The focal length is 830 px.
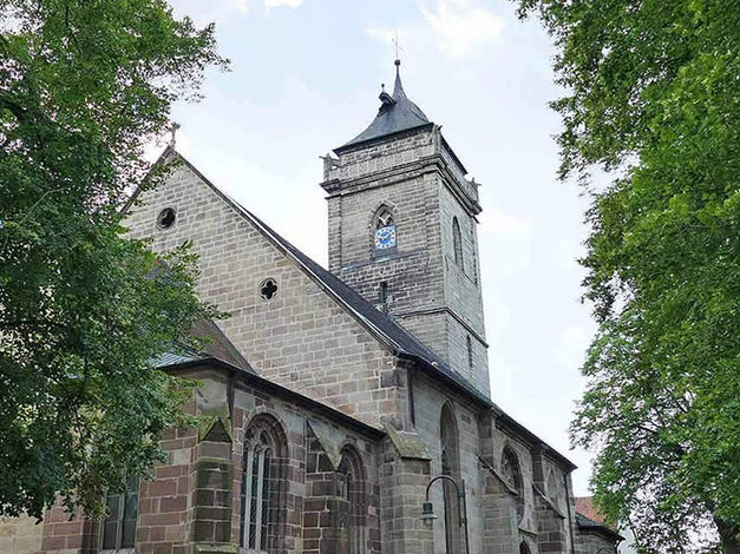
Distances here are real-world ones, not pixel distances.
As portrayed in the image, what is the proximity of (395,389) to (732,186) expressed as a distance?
10.0 m

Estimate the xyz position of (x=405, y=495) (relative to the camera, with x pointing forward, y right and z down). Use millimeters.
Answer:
(17123, 731, 4547)

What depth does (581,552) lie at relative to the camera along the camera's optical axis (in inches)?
1222

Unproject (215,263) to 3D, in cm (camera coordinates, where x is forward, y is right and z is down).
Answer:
(2115, -397, -35)

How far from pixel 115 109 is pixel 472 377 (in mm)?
20968

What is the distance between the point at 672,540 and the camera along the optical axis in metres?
29.7

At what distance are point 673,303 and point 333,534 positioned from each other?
768cm

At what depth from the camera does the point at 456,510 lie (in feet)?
66.6

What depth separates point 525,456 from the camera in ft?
88.4

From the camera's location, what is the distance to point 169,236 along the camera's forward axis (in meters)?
22.1

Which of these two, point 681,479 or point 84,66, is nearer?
point 84,66

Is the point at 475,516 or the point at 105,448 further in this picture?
the point at 475,516

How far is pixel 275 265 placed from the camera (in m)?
20.4

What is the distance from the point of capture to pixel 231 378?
46.5 feet

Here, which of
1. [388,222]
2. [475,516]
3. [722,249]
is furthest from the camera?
[388,222]

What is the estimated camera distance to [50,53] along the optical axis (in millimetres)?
10988

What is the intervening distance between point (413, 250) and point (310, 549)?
648 inches

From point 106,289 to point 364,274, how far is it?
21252mm

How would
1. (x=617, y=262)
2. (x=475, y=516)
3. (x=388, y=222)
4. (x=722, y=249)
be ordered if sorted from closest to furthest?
1. (x=722, y=249)
2. (x=617, y=262)
3. (x=475, y=516)
4. (x=388, y=222)

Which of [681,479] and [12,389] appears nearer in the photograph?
[12,389]

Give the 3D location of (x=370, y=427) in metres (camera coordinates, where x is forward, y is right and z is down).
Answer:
(17.55, 0.00, 3.20)

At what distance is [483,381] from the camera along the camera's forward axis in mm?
31446

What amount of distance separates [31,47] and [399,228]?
20.4 meters
